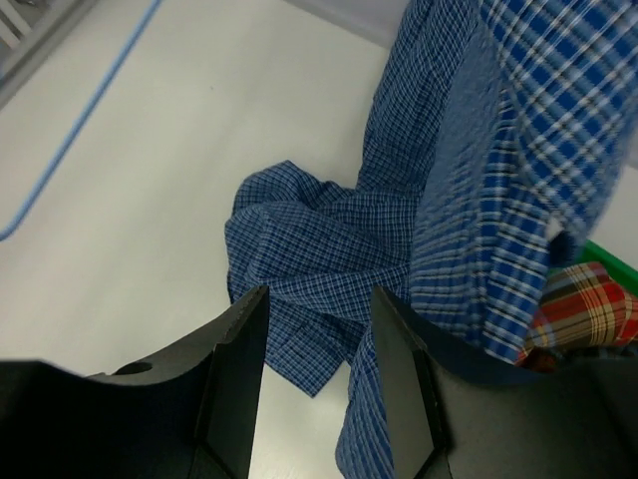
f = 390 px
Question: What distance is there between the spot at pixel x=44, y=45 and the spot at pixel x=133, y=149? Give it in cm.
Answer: distance from the spot at pixel x=44, y=45 to the spot at pixel x=133, y=149 is roughly 20.1 centimetres

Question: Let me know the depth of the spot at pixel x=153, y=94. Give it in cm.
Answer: In this image, the depth of the spot at pixel x=153, y=94 is roughly 53.2 centimetres.

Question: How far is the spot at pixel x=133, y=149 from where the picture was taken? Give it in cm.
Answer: The depth of the spot at pixel x=133, y=149 is 50.7 centimetres.

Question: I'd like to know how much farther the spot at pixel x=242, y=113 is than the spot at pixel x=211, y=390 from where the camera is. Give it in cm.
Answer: Measured from the camera, the spot at pixel x=242, y=113 sits behind the spot at pixel x=211, y=390 by 45.4 centimetres.

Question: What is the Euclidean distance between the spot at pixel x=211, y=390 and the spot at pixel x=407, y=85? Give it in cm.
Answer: The estimated distance from the spot at pixel x=407, y=85 to the spot at pixel x=211, y=390 is 31.3 centimetres.

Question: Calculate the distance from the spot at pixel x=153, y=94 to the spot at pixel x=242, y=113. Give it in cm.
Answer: Taking depth into account, the spot at pixel x=153, y=94 and the spot at pixel x=242, y=113 are 12.7 centimetres apart.

